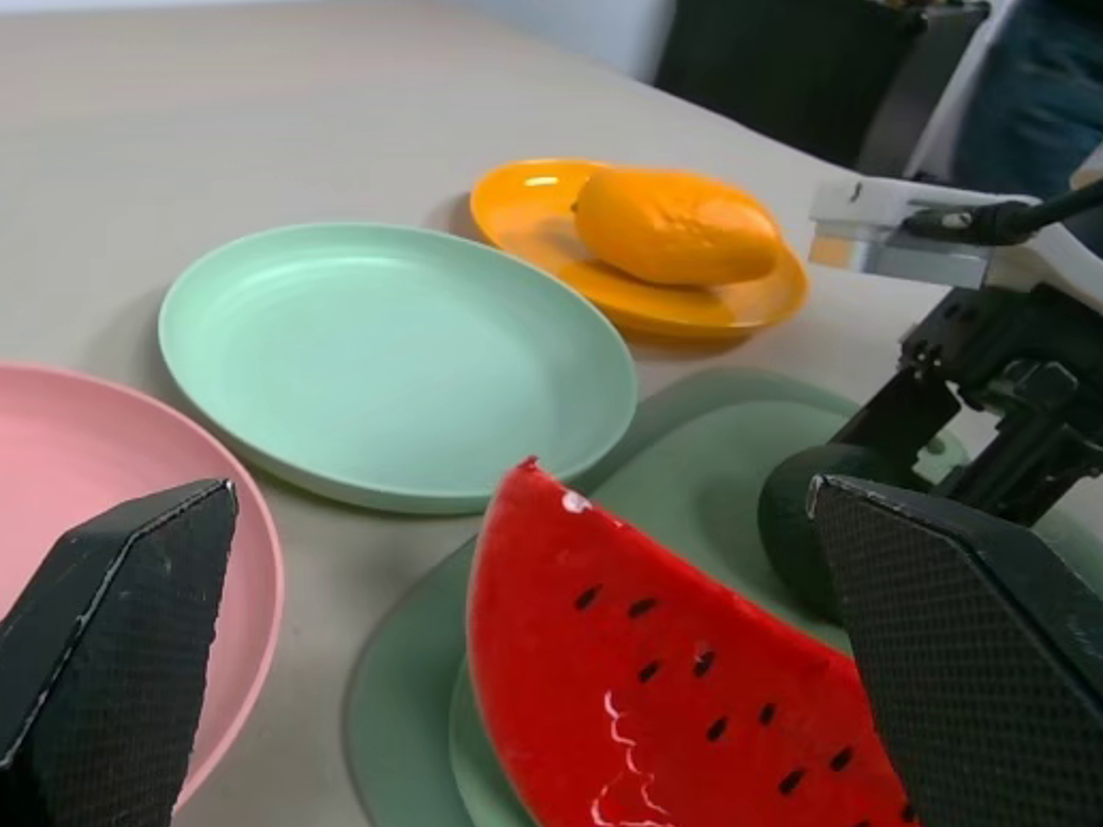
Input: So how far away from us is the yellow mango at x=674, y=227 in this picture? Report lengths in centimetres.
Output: 42.5
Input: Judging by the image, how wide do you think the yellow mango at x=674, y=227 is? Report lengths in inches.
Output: 2.3
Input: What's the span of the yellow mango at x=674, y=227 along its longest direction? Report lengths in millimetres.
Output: 106
